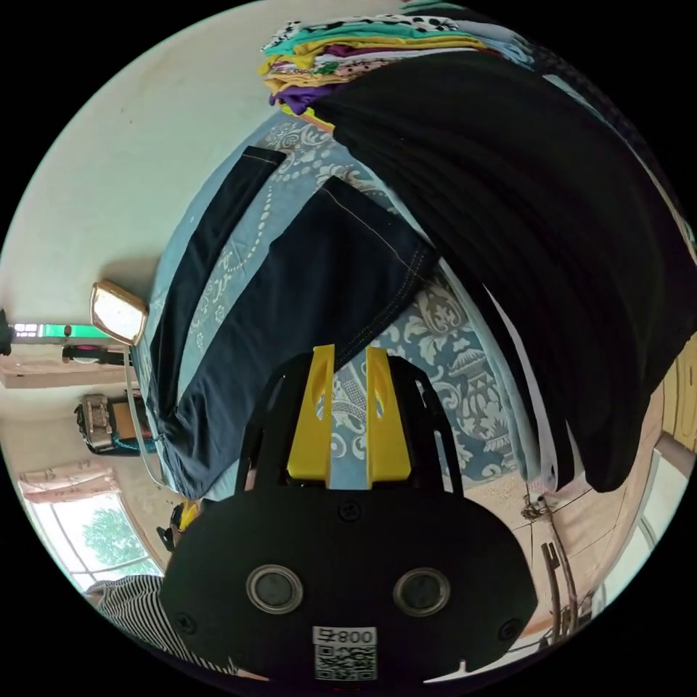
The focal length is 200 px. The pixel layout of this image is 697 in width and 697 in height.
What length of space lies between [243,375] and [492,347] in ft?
1.268

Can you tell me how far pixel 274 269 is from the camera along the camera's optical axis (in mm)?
305

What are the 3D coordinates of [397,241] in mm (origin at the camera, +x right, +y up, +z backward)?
(51, 130, -208)

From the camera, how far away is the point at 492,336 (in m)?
0.145

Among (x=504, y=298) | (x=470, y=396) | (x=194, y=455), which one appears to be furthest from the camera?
(x=194, y=455)

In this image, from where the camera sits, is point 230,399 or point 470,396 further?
point 230,399

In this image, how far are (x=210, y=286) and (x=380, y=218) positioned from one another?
44.3cm

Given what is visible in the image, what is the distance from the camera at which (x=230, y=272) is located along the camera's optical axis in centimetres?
38.5

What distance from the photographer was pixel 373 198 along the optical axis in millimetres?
239

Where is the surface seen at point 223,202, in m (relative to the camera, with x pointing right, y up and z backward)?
(-0.349, 0.416, -0.399)

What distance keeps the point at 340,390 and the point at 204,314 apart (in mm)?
429

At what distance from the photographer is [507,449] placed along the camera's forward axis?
0.175m

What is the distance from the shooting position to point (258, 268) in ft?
1.115

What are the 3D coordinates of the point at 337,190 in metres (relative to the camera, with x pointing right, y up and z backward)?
(-0.022, 0.248, -0.249)

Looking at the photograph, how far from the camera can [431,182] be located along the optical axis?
90 millimetres

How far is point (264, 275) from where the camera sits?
0.322 meters

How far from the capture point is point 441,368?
21.2cm

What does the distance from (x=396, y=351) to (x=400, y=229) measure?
5.61 inches

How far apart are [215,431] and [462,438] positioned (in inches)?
20.28

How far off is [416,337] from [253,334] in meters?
0.276

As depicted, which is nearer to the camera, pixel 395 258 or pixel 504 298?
pixel 504 298

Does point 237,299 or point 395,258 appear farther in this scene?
point 237,299

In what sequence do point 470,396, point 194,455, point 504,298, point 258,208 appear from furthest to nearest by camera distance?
point 194,455
point 258,208
point 470,396
point 504,298
